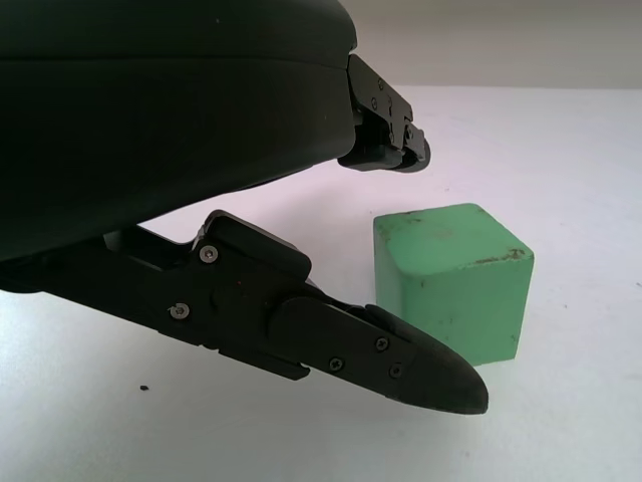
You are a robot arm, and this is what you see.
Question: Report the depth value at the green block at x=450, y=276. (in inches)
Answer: 5.3 inches

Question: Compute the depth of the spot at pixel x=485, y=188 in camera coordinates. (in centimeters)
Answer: 28.9 centimeters

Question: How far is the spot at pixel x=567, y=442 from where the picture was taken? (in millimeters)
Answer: 134 millimeters

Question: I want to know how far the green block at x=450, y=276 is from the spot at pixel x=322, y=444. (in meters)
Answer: 0.075 meters

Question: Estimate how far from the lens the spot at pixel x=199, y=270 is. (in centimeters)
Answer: 7.9 centimeters

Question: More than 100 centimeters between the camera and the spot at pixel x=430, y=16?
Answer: no

